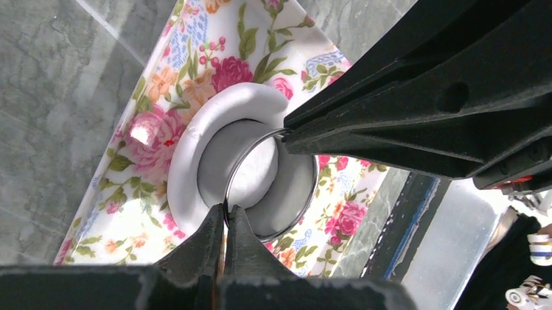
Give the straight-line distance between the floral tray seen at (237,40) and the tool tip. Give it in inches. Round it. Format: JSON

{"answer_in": 3}

